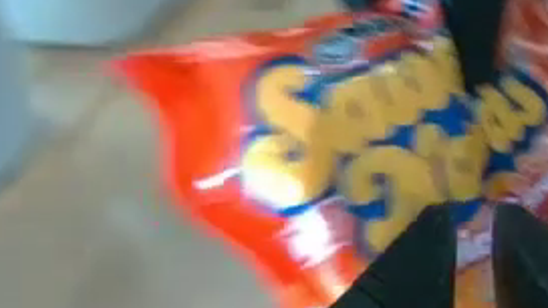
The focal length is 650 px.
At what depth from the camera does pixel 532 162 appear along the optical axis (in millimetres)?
147

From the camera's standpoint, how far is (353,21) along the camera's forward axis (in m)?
0.151

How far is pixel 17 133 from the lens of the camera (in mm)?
263

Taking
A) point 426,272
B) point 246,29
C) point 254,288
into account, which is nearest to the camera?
point 426,272

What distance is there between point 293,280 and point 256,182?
0.022 m

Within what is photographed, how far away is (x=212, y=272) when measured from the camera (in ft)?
0.666

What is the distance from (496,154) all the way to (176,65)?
0.074 m

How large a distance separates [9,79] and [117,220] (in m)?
0.069

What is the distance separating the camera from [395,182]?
0.447 ft

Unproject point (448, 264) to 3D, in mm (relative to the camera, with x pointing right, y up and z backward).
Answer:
(22, -14, -79)

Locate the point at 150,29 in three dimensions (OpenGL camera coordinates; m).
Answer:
(-0.057, 0.060, -0.329)

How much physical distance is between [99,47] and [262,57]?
0.200 m

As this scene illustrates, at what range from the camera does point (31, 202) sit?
24.7cm

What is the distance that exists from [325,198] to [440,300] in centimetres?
6.4

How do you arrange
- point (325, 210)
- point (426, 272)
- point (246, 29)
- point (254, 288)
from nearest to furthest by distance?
point (426, 272) → point (325, 210) → point (254, 288) → point (246, 29)

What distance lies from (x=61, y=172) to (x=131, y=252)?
5.7 centimetres

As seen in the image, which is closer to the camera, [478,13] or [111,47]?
[478,13]

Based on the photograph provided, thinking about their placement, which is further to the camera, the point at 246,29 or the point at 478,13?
the point at 246,29

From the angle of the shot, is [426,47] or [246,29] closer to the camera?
[426,47]

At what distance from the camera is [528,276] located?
7.8cm

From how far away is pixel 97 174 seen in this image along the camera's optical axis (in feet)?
0.824

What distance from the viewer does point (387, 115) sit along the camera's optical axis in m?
0.139

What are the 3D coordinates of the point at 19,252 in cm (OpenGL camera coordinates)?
(-7.7, -3.0, -22.8)
